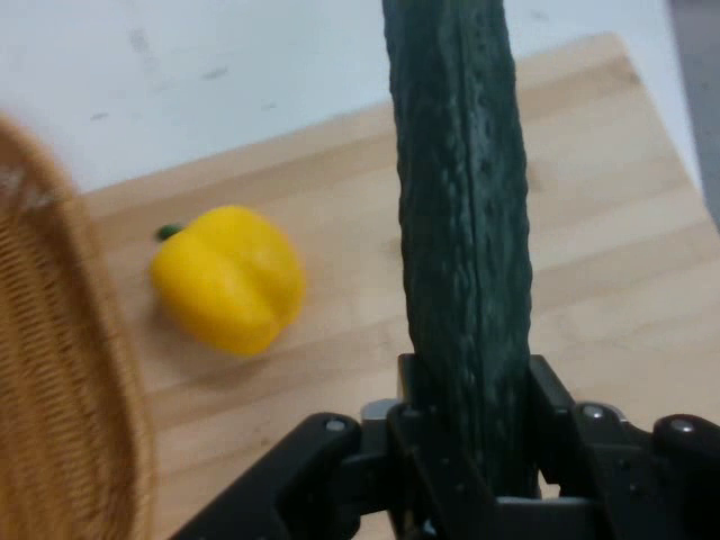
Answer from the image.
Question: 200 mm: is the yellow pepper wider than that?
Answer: No

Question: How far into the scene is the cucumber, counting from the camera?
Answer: 154 mm

